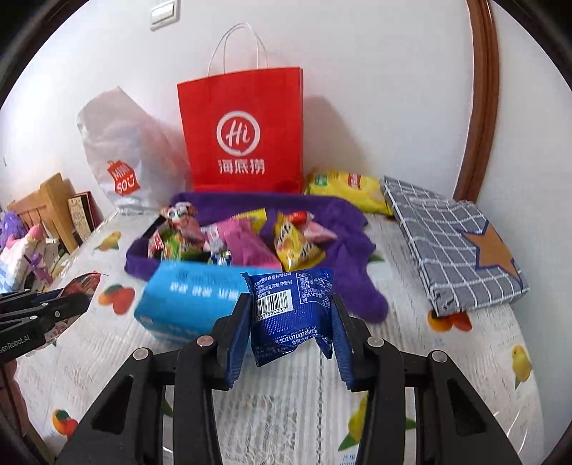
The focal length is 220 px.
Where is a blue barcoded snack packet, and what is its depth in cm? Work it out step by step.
Position in the image: (290, 307)
Edges: (252, 319), (330, 314)
Apparent size = sqrt((330 - 252)**2 + (319 - 314)**2) = 78 px
Actual size ~ 3.9 cm
Distance from the camera = focal length * actual size / apparent size = 220 * 3.9 / 78 = 11.0 cm
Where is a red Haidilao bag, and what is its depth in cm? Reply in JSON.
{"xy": [243, 118], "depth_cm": 33.2}
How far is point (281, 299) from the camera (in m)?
0.108
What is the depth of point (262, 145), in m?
0.360
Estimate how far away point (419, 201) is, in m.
0.429
